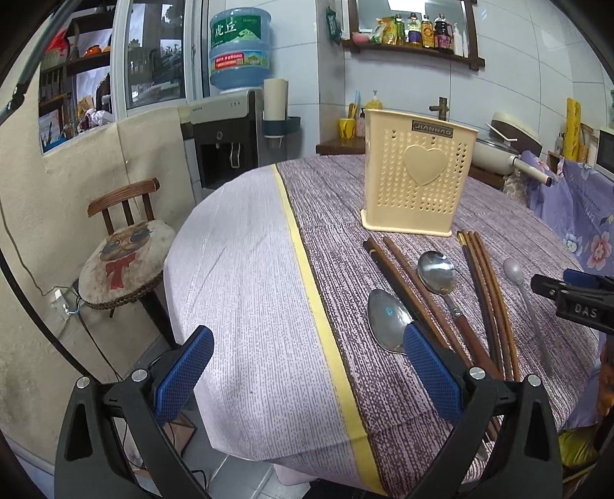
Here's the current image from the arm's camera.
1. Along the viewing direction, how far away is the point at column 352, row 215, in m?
0.334 m
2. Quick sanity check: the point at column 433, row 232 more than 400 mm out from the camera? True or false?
false
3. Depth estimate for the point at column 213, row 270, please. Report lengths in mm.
239 mm
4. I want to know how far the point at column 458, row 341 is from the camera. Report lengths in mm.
153 mm
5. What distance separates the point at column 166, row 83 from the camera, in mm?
666 mm
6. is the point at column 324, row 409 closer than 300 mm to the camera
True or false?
true
